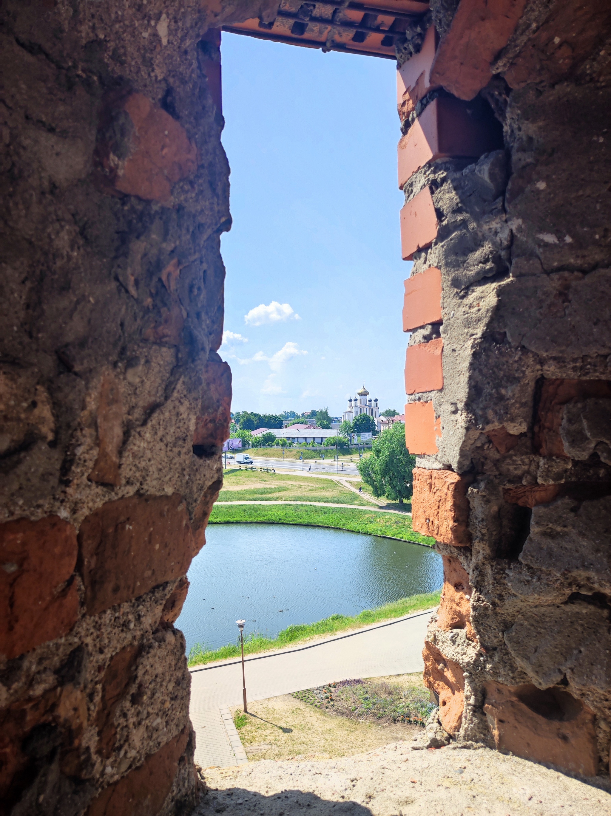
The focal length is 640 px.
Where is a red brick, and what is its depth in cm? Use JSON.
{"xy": [133, 548], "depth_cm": 69.8}
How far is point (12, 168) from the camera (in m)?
0.65
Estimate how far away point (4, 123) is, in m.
0.65
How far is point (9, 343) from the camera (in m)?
0.65
